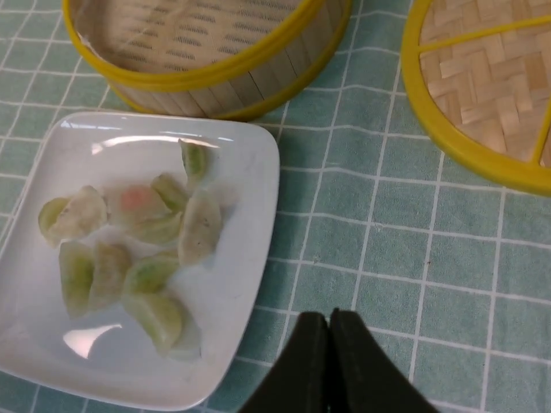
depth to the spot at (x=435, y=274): 0.373 m
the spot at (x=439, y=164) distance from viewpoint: 0.404 m
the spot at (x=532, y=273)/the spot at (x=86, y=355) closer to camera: The spot at (x=532, y=273)
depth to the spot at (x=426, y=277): 0.374 m
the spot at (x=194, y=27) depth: 0.503 m
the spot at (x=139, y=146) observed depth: 0.492 m
